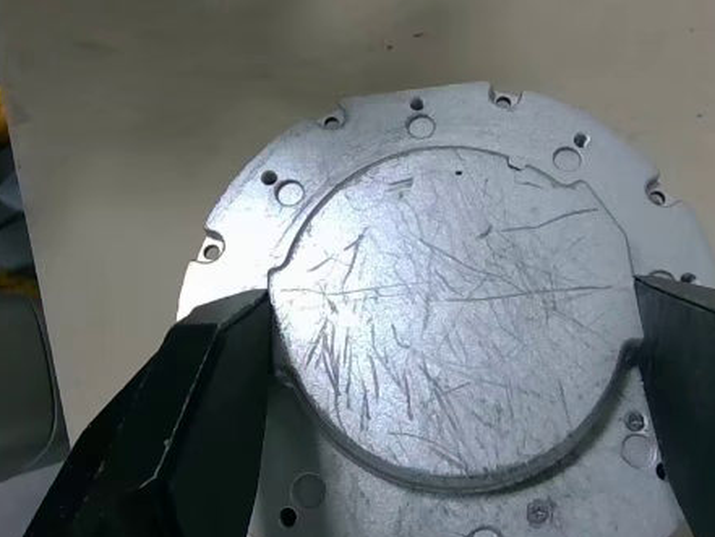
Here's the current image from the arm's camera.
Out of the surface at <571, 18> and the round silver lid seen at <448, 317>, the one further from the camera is the surface at <571, 18>.
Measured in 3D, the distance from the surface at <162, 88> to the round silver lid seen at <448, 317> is 4.0 inches.
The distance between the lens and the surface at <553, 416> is 3.6 inches.
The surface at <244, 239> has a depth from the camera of 4.1 inches.
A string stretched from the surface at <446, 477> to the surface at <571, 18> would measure 4.8 inches.
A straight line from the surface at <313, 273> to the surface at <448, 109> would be 1.4 inches long.
